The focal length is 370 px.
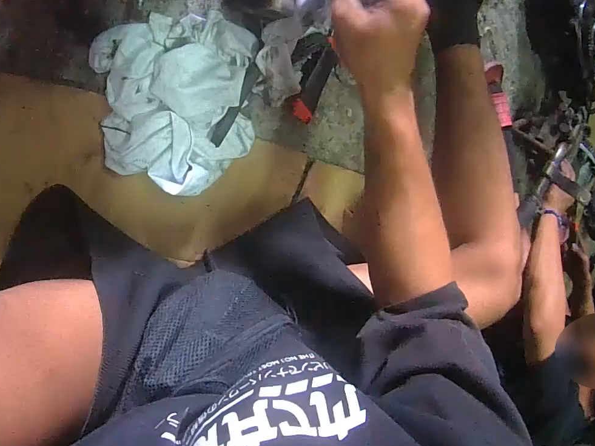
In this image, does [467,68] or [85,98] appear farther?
[467,68]

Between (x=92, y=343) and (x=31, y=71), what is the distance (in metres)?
0.32

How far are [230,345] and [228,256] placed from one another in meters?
0.19

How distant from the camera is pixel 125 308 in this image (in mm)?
307

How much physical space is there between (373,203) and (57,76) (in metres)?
0.37

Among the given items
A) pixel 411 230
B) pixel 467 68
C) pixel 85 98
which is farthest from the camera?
pixel 467 68

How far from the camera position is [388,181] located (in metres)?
0.32

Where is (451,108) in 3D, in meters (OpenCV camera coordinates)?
(0.215, -0.144, 0.457)

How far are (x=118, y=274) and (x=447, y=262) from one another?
0.32 m

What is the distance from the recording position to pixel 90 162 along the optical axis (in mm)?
391

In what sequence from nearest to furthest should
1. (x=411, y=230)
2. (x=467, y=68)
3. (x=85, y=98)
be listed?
(x=411, y=230), (x=85, y=98), (x=467, y=68)

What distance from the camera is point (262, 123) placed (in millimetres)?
477

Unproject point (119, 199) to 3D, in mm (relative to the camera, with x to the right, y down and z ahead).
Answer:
(-223, -28, 433)

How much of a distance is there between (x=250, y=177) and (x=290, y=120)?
9.5 centimetres

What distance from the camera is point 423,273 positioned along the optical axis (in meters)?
0.33

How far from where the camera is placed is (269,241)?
50.2 cm

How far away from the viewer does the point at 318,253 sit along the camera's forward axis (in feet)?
1.65

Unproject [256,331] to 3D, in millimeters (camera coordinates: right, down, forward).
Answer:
(-34, 100, 333)

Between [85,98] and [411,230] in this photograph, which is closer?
[411,230]

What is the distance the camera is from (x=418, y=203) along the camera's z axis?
318 millimetres

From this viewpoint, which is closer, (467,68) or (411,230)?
(411,230)

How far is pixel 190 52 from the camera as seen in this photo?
1.215 ft

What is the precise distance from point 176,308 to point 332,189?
0.31m
